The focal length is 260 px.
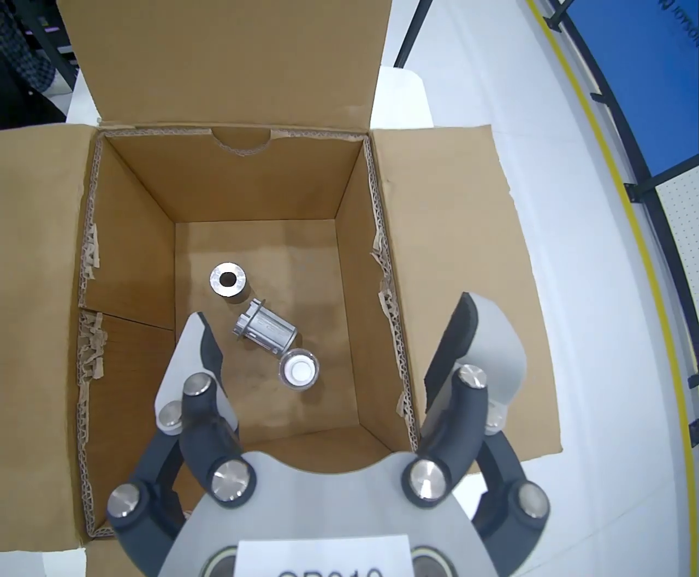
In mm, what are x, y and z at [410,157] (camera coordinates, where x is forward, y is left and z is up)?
(240, -64, 120)

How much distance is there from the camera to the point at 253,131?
230 millimetres

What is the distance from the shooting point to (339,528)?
0.05 meters

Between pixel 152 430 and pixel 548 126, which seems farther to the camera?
pixel 548 126

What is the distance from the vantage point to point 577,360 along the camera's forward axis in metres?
1.20

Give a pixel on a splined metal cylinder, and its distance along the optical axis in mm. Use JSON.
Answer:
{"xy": [262, 328], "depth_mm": 292}

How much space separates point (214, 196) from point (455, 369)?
12.55 inches

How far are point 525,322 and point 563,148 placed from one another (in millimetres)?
2005

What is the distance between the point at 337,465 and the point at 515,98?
78.89 inches

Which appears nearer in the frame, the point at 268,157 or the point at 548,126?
the point at 268,157

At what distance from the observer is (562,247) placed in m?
1.34

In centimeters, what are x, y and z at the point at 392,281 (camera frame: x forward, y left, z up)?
(22.0, -4.2, 0.4)

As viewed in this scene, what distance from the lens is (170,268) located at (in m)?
0.32

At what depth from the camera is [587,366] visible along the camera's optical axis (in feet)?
3.94

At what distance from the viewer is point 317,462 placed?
0.23 metres

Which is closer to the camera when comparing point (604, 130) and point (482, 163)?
point (482, 163)

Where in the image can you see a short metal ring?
[227,280]

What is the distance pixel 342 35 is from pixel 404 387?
10.38 inches

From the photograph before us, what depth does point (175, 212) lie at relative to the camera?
0.32m

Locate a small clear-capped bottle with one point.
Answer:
(298, 370)
